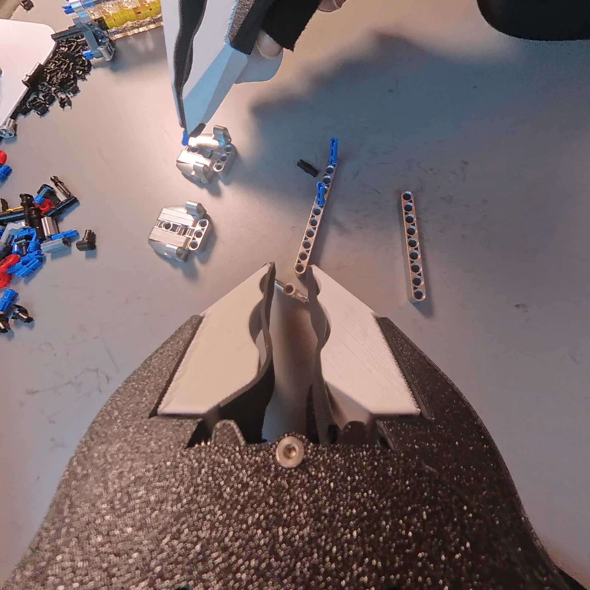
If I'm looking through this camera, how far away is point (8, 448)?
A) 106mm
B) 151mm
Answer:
B)
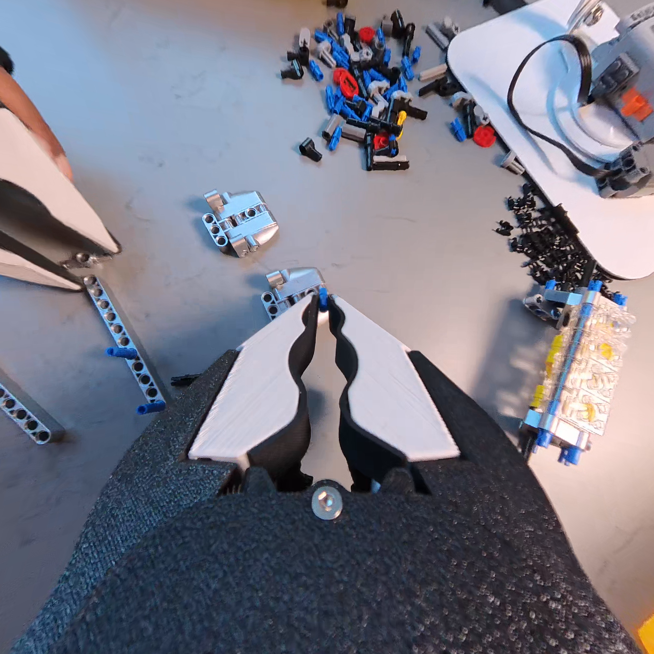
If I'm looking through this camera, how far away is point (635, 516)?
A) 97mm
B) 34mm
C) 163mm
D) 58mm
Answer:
C)
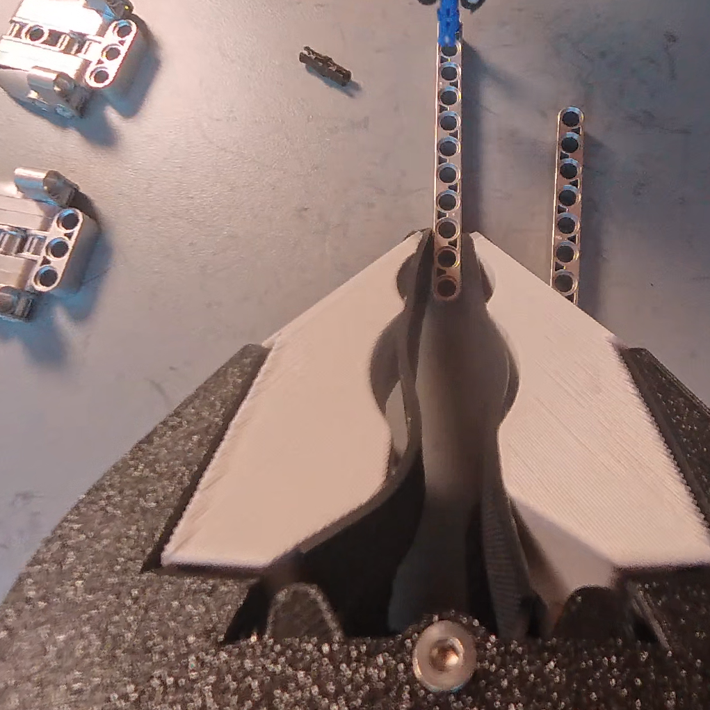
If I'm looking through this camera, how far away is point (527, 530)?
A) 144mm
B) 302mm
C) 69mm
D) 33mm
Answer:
C)
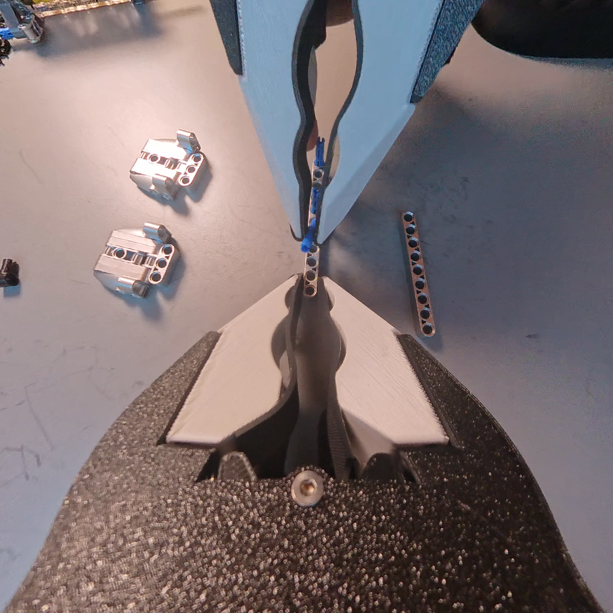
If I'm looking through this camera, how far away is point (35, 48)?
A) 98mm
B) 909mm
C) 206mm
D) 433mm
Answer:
C)
